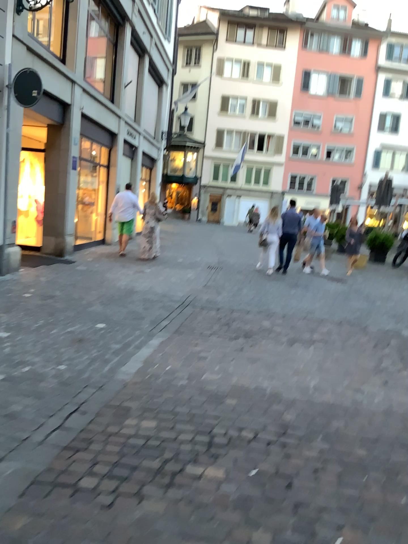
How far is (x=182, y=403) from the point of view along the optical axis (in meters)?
3.12

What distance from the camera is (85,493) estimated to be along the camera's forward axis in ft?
6.76

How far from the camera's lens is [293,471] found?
7.77 ft

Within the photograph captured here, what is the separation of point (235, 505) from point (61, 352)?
2.33 metres

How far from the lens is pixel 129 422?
9.14 ft

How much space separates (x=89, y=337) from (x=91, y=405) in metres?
1.48

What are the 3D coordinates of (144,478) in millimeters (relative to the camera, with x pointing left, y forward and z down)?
(287, 2207, 1038)

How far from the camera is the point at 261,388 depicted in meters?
3.52

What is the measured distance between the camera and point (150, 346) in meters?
4.38

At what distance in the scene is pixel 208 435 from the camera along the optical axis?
2688 millimetres

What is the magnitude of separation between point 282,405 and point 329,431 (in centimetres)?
42

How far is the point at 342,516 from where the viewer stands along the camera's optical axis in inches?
80.2

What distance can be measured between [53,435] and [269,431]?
1.30m

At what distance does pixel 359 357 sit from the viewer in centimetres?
469

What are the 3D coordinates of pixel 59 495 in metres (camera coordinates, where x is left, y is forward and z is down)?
(0.65, 2.04, 1.03)

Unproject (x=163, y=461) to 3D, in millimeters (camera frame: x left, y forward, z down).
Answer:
(208, 2375, 1028)
